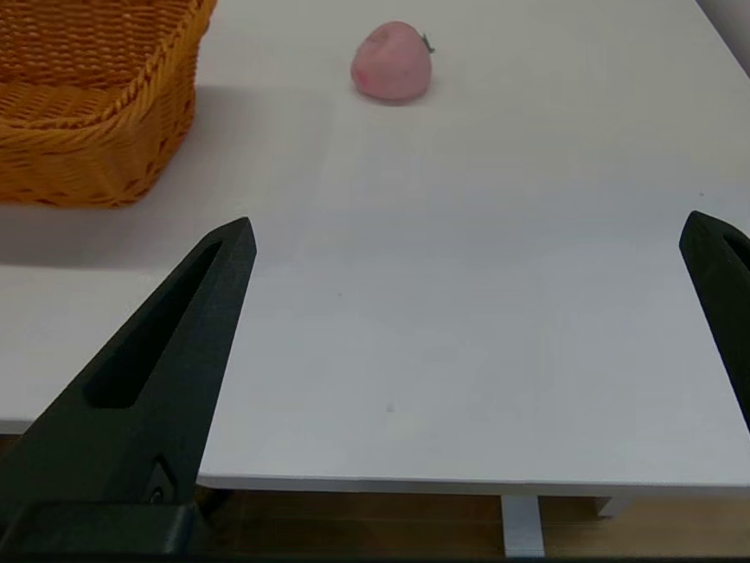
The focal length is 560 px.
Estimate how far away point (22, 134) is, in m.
0.281
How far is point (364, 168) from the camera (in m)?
0.361
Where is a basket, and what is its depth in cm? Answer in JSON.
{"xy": [28, 65], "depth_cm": 41.9}
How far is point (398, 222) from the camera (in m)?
0.330
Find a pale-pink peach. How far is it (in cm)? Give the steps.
Location: (393, 67)
Opposite edges: (391, 22), (391, 100)
Span in pixels = 100 - 22 = 78 px
Actual span: about 5.7 cm
Depth = focal length * actual span / span in pixels = 560 * 5.7 / 78 = 40.9 cm
